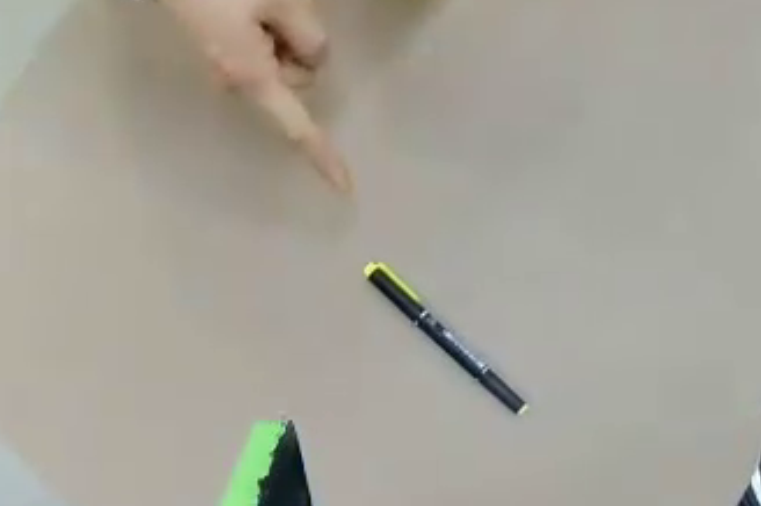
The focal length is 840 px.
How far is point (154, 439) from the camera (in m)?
0.51
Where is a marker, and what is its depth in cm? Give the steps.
Location: (377, 275)
Edge pixels: (368, 264), (523, 411)
Apparent size = √((523 - 368)² + (411 - 264)²) = 214 px
Physical size ≈ 13.3 cm
Distance from the camera = focal length · physical size / apparent size = 840 · 13.3 / 214 = 52.2 cm
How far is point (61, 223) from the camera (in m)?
0.55
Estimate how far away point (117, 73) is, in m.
0.58
